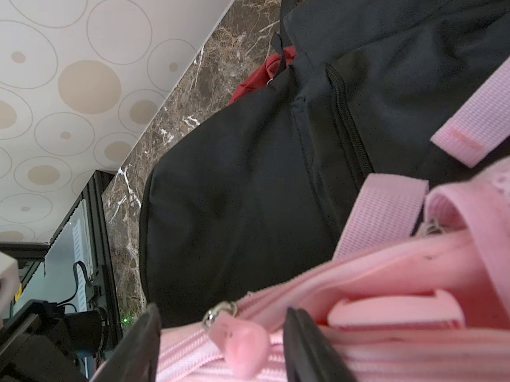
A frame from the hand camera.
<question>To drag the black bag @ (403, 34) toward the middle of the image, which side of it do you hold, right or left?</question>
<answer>Left</answer>
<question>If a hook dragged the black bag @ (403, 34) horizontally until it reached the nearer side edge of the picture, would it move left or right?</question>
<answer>Right</answer>
